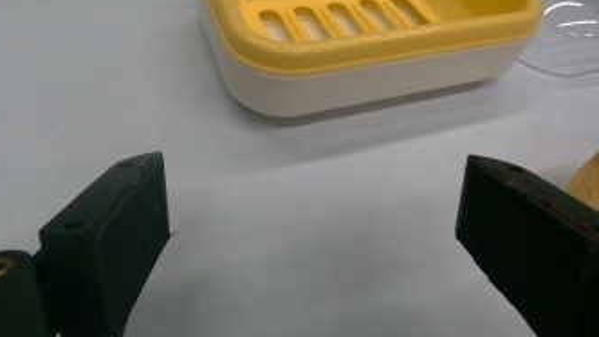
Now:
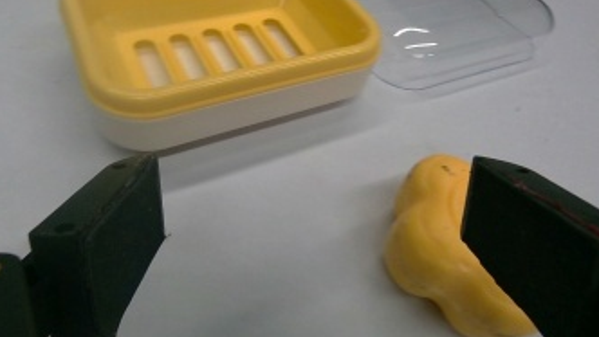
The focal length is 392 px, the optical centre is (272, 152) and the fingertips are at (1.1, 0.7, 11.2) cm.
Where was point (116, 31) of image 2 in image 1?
[242, 0]
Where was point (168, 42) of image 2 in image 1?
[293, 13]
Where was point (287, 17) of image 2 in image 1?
out of view
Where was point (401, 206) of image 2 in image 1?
[582, 195]
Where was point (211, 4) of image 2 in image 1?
out of view
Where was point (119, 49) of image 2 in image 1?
[245, 17]
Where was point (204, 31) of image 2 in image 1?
[329, 5]
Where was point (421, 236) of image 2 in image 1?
out of view
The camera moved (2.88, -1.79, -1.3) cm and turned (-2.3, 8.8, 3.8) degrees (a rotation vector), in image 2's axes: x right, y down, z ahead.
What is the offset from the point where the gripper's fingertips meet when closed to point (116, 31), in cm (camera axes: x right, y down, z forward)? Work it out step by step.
Match in image 1: (242, 0)
Lens distortion: small
Corrected for the turn = (242, 0) rotated by (2.3, -8.8, -3.8) degrees = (168, -18)
Parallax in x = 168 - 116 = 52 px
Pixels from centre = 168 - 272 = -104 px
Depth = (focal length · move right - pixels from centre · move ahead) / parallax = (392 · 2.88 - (-104) · (-1.3)) / 52 = (1128.96 - 135.2) / 52 = 993.76 / 52 = 19.1 cm
Right of the camera = (x - centre x) · depth / focal length = (116 - 272) · 19.1 / 392 = -7.6 cm
Down from the camera = (y - centre y) · depth / focal length = (31 - 152) · 19.1 / 392 = -5.9 cm
Offset = (right, down, depth) - fingertips = (-7.6, -5.9, 19.1) - (1.1, 0.7, 11.2) = (-8.7, -6.6, 7.9) cm
Is that point where the fingertips would close? no
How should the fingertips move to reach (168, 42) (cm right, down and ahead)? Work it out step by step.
Match in image 1: (293, 13)
Lens distortion: small
Corrected for the turn = (293, 13) rotated by (2.3, -8.8, -3.8) degrees = (223, -5)
Parallax in x = 223 - 168 = 55 px
Pixels from centre = 223 - 272 = -49 px
Depth = (focal length · move right - pixels from centre · move ahead) / parallax = (392 · 2.88 - (-49) · (-1.3)) / 55 = (1128.96 - 63.7) / 55 = 1065.26 / 55 = 19.4 cm
Right of the camera = (x - centre x) · depth / focal length = (168 - 272) · 19.4 / 392 = -5.1 cm
Down from the camera = (y - centre y) · depth / focal length = (42 - 152) · 19.4 / 392 = -5.4 cm
Offset = (right, down, depth) - fingertips = (-5.1, -5.4, 19.4) - (1.1, 0.7, 11.2) = (-6.2, -6.1, 8.2) cm
Is that point where the fingertips would close? no
